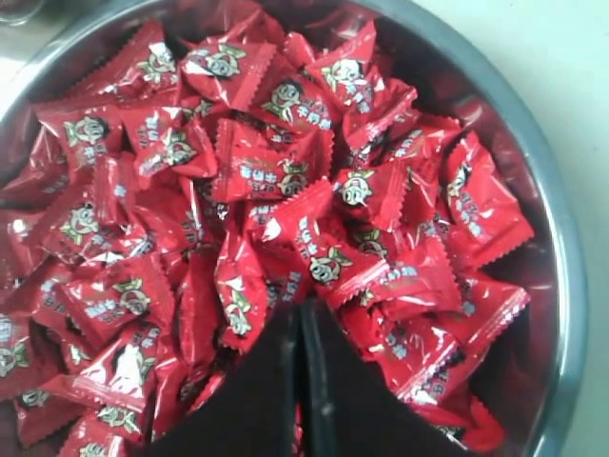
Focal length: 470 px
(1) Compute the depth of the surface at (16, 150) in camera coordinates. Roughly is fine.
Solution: About 0.19 m.
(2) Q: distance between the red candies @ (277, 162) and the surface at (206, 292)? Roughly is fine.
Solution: Around 0.05 m.
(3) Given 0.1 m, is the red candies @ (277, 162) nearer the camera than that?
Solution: No
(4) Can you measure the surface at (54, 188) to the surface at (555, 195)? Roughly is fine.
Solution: Roughly 0.19 m in a straight line.
